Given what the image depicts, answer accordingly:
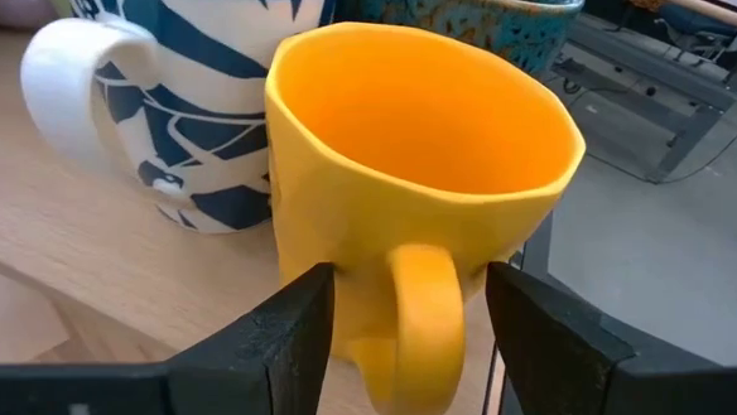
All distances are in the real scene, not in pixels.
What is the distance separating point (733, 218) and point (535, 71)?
9.020 ft

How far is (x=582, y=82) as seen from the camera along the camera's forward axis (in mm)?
2512

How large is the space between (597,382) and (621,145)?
2864 millimetres

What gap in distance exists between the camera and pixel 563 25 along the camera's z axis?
0.146m

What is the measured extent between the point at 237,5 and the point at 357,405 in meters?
0.133

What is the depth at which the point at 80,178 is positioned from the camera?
0.192 m

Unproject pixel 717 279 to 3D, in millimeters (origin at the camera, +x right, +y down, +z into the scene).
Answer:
(1549, 318, 1755)

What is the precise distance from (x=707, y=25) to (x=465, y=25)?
125.87 inches

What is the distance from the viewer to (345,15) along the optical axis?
152 mm

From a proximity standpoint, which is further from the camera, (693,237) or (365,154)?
(693,237)

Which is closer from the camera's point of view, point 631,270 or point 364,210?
point 364,210

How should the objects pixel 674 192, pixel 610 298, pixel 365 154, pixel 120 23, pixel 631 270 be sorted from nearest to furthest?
pixel 120 23
pixel 365 154
pixel 610 298
pixel 631 270
pixel 674 192

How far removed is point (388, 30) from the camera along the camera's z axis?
0.130 meters

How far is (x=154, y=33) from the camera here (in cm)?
11.0

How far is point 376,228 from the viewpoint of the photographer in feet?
0.298

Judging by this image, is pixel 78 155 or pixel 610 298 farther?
pixel 610 298

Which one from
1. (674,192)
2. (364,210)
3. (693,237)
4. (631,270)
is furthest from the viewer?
(674,192)

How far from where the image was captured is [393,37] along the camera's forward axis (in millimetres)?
131

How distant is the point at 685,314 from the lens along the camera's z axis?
1.574 meters

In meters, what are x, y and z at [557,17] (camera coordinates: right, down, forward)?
(0.066, -0.067, 0.140)

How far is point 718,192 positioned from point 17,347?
3035 millimetres

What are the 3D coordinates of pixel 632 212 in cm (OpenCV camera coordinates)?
(131.8, 2.5, 198.6)

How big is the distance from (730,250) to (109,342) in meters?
2.547
